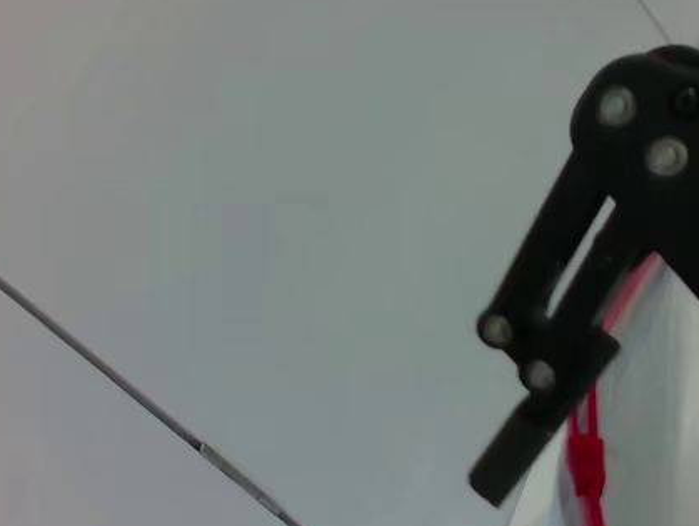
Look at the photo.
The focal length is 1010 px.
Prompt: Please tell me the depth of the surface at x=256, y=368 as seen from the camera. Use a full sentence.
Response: Relative to the camera, the surface at x=256, y=368 sits at a depth of 39.9 centimetres.

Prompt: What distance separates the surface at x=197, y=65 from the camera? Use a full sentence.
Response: The surface at x=197, y=65 lies at roughly 39.7 centimetres from the camera.

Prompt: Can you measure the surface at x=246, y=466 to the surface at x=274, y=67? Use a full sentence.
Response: A string stretched from the surface at x=246, y=466 to the surface at x=274, y=67 would measure 16.3 centimetres.

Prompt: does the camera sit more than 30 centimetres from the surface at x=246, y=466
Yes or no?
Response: Yes.

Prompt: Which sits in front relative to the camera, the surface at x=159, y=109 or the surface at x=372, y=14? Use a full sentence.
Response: Between the surface at x=372, y=14 and the surface at x=159, y=109, the nearer to the camera turns out to be the surface at x=159, y=109.

